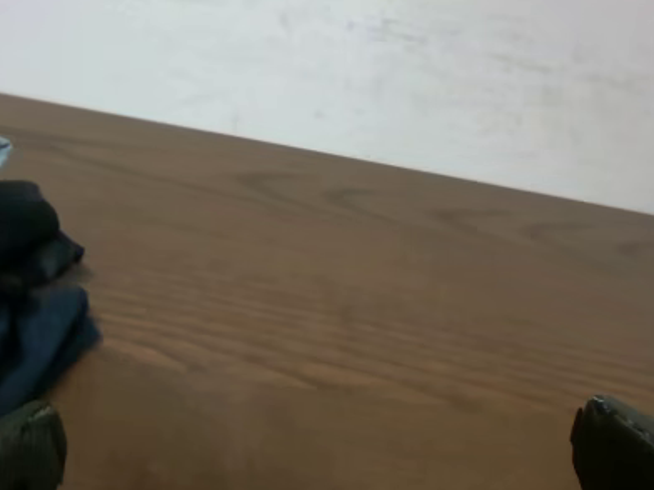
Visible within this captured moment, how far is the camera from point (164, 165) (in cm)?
51.7

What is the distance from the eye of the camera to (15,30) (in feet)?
1.774

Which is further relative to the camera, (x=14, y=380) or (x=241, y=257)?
(x=241, y=257)

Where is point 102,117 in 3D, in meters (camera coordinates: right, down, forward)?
(-0.242, -0.138, 0.577)

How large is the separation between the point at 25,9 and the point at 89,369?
16.44 inches

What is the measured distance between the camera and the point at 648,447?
0.077 metres

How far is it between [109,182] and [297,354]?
24.8cm

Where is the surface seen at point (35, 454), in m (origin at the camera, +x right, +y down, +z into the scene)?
(-0.046, 0.033, 0.086)

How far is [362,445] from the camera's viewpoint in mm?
297

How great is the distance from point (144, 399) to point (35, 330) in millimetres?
68

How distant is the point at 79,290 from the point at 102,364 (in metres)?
0.044

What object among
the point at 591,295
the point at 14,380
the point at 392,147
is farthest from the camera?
the point at 392,147

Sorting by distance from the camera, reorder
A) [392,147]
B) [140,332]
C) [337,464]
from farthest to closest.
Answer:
[392,147] → [140,332] → [337,464]

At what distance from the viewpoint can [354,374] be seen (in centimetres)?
33.9

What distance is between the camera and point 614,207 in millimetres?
648

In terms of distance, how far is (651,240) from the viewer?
0.593 metres

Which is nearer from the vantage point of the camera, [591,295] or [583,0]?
[591,295]

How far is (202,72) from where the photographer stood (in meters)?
0.563

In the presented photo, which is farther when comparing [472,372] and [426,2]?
[426,2]

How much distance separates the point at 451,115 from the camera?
588 millimetres

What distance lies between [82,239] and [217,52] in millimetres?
257

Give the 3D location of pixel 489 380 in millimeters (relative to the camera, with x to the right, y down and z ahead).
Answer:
(106, 89, 358)

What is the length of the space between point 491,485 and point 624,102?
46.6 cm
